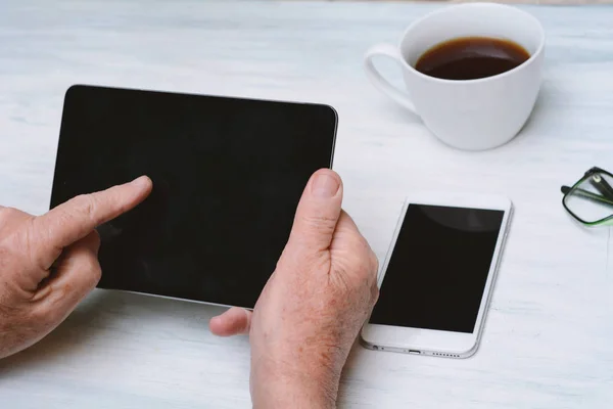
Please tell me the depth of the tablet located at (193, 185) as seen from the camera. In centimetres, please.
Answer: 80.0 centimetres
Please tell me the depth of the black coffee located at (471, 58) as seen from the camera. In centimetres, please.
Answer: 85.3 centimetres
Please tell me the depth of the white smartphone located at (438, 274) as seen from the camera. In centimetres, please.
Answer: 79.7 centimetres
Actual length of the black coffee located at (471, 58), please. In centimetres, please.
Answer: 8.5 centimetres
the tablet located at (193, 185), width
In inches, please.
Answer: 5.6 inches
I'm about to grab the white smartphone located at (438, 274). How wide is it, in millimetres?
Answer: 77 millimetres
